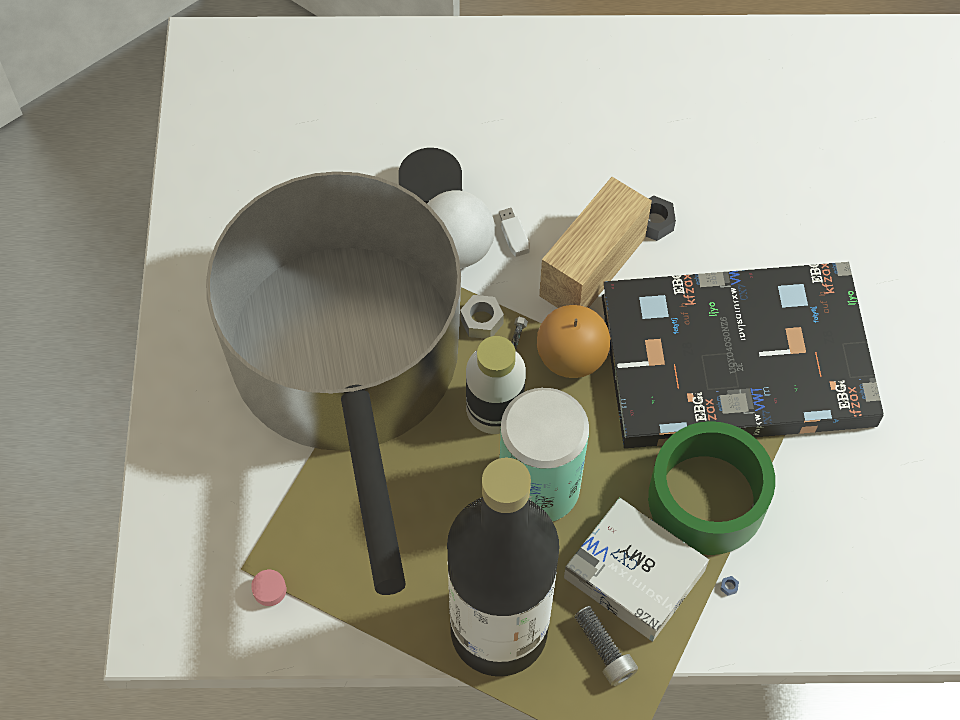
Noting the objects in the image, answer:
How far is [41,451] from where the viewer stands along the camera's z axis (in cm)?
217.9

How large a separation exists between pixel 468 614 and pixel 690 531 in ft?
0.707

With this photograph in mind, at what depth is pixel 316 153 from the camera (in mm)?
1460

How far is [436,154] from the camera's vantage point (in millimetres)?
1422

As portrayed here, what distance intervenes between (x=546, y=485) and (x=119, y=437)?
1108mm

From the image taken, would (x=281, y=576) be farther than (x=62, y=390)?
No

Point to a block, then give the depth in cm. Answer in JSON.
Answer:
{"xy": [595, 246], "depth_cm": 134.4}

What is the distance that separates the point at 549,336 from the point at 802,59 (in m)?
0.406

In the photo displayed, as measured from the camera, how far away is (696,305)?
1.361 m

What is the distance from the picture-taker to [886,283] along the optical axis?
1.401 metres

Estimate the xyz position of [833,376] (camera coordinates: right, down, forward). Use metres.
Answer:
(0.291, 0.014, 1.332)

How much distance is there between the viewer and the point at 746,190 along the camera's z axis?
4.737 ft

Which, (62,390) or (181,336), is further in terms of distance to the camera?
(62,390)

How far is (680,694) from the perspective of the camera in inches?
80.04

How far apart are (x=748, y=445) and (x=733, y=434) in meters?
0.015

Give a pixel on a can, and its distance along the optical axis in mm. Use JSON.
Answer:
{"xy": [547, 446], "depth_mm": 1195}

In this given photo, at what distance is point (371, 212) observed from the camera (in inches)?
53.27

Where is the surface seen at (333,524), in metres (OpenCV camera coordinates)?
(-0.118, 0.132, 1.296)

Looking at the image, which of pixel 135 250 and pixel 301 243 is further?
pixel 135 250
